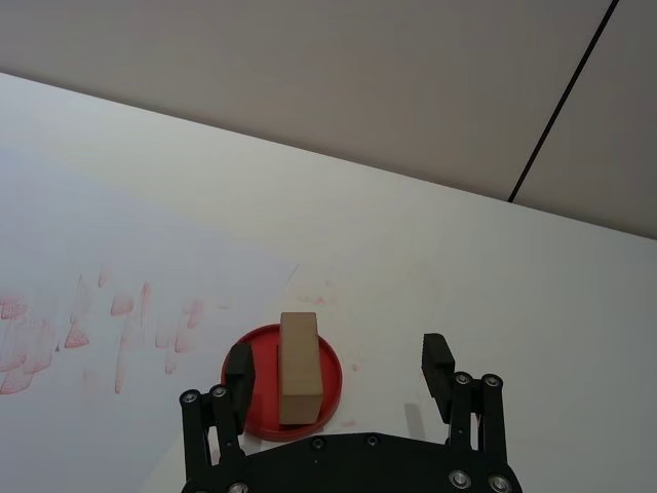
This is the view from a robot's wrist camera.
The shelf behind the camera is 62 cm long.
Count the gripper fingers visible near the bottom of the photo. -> There are two gripper fingers.
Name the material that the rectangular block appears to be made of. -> Wood, by the look of it
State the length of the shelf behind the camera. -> 62 cm
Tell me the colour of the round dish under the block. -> The round dish is red.
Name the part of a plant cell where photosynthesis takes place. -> Photosynthesis takes place in the chloroplasts.
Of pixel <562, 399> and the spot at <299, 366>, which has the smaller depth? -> the spot at <299, 366>
